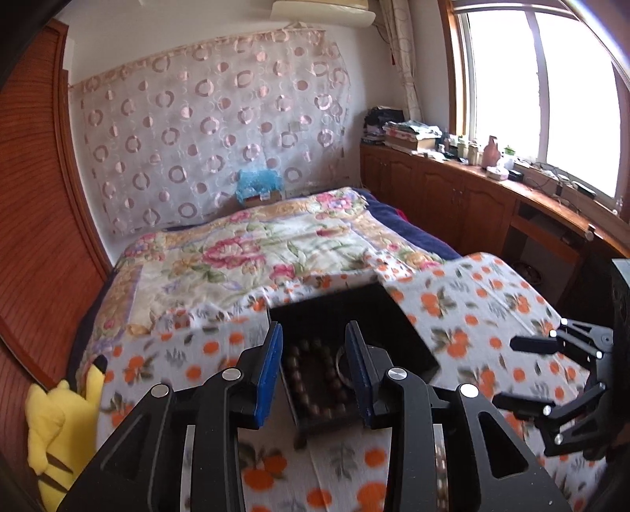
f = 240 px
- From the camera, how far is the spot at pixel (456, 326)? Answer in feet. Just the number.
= 0.9
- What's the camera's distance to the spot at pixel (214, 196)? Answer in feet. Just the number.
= 5.9
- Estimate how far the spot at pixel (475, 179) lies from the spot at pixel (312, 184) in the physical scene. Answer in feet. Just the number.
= 4.4
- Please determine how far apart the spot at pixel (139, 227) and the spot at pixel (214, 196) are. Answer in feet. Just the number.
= 2.3
